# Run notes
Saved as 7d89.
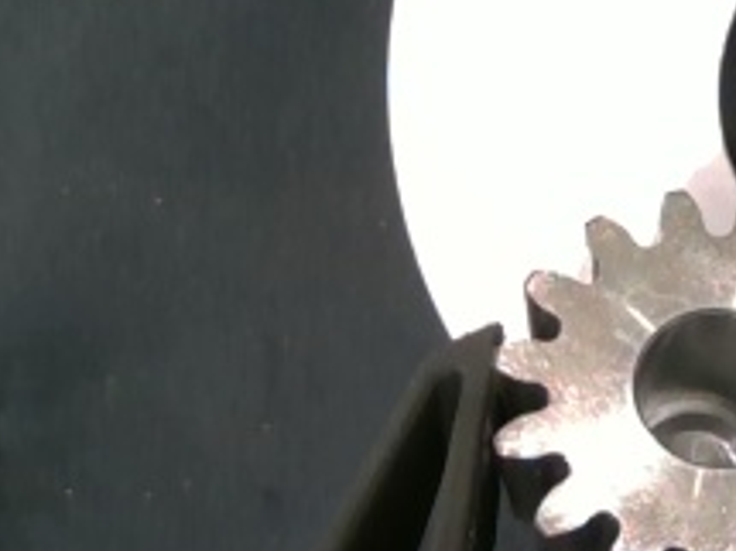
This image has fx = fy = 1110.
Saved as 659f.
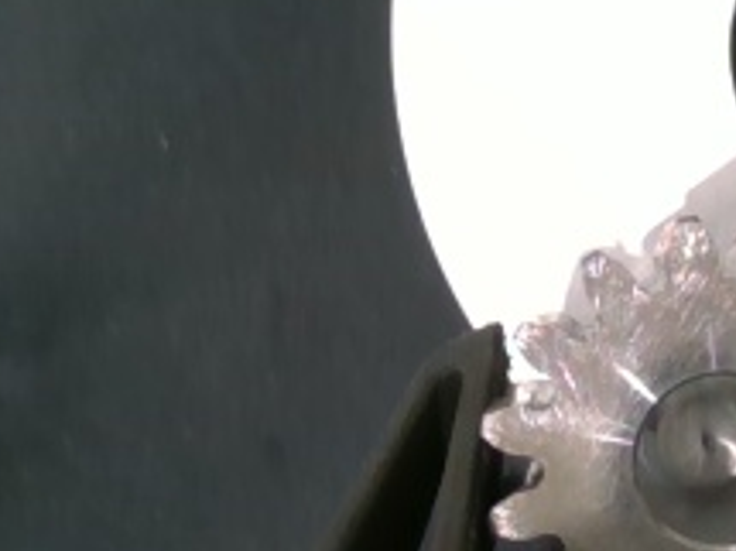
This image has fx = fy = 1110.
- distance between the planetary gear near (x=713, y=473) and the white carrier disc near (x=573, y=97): 2.5 inches
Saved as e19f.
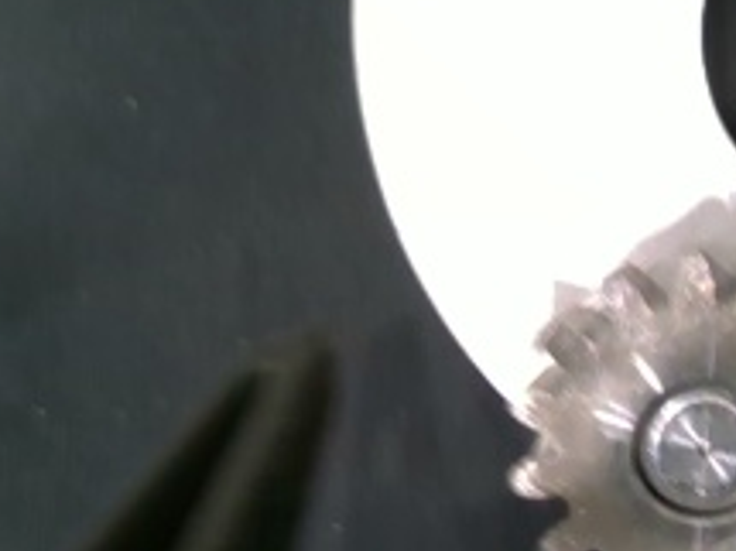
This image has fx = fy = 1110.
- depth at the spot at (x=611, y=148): 5.5 inches
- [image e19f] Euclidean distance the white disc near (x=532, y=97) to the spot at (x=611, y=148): 0.5 inches
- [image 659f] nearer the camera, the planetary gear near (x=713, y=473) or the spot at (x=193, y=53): the planetary gear near (x=713, y=473)
